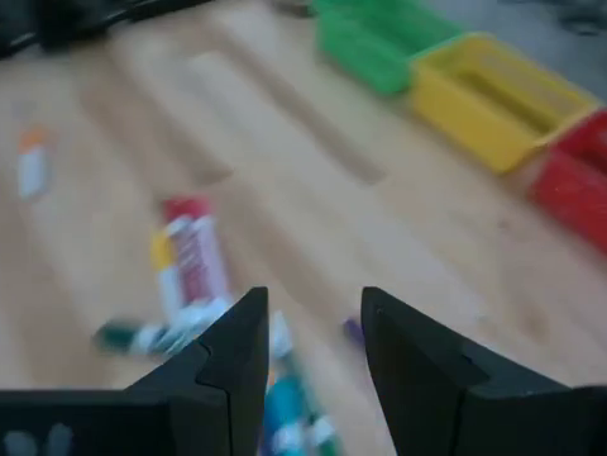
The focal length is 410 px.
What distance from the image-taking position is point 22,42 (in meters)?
0.443

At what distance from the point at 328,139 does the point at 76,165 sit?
0.812ft

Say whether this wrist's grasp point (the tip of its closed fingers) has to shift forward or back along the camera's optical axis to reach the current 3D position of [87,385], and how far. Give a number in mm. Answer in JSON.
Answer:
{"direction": "forward", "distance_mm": 153}

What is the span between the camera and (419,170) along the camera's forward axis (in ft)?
1.387

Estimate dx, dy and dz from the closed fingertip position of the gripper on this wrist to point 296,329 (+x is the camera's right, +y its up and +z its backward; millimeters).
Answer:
(-9, -57, -196)

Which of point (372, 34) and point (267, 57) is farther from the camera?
point (372, 34)

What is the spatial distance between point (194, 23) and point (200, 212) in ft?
1.060

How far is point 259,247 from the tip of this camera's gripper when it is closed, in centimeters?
23.8

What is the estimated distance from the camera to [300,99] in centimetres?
46.4

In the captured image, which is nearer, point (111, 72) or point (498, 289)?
point (498, 289)

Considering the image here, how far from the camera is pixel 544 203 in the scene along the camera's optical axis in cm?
41.2

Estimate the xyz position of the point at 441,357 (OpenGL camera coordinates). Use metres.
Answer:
(0.022, -0.021, -0.068)

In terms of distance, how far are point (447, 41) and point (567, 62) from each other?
7.337ft

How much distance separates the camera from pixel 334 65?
20.13 inches

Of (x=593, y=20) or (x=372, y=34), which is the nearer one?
(x=372, y=34)

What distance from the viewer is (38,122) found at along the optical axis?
39.4 centimetres

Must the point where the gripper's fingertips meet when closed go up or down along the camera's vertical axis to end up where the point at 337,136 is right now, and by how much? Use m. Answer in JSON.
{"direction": "up", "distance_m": 0.116}

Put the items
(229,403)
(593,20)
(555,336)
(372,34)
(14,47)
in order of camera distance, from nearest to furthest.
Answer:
(229,403) < (555,336) < (14,47) < (372,34) < (593,20)

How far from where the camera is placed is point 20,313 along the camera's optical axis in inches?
11.13

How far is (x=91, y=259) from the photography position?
316 millimetres

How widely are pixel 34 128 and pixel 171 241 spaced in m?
0.206

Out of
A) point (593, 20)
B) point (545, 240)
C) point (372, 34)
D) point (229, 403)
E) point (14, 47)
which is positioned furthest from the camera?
point (593, 20)

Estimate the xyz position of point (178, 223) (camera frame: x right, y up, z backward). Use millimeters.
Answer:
(-102, 4, -329)

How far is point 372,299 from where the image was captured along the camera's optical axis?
0.323 ft

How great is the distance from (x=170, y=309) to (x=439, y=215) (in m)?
0.253

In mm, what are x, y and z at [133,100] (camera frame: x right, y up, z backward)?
(-183, 137, -429)

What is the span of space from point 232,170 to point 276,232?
0.267 ft
